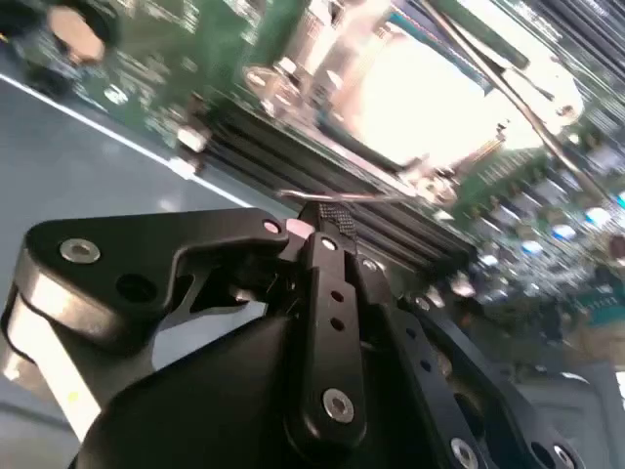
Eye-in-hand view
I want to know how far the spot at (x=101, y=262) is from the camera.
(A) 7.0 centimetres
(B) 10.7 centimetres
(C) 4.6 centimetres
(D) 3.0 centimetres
(A) 7.0 centimetres
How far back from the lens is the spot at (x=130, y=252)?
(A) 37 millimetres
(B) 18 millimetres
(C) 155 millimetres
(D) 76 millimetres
(D) 76 millimetres
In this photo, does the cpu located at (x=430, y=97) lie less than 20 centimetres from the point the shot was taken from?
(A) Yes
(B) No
(A) Yes
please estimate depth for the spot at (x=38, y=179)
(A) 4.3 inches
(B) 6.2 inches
(B) 6.2 inches
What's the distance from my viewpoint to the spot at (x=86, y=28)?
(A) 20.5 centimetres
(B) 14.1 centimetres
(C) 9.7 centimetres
(B) 14.1 centimetres
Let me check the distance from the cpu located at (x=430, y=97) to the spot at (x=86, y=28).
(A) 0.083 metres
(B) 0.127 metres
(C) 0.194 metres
(B) 0.127 metres
